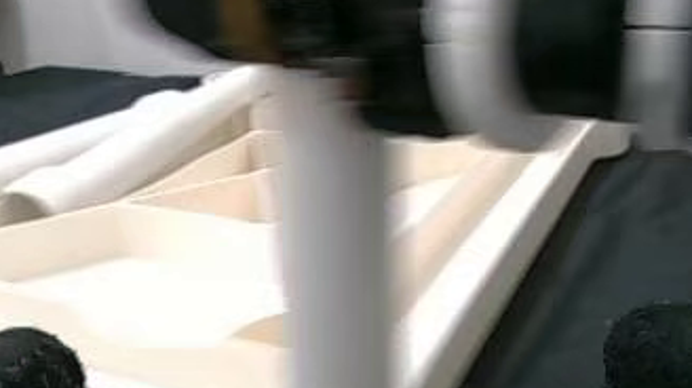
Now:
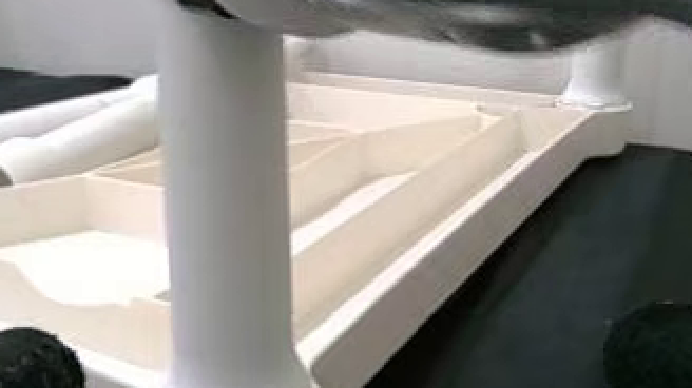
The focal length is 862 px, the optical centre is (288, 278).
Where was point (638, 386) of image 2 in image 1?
on the gripper
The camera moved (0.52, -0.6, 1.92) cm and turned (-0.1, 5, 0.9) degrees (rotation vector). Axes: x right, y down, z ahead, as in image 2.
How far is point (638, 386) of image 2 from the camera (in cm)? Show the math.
Match in image 1: it moves with the camera, so can't triangulate
Estimated depth: about 9.2 cm
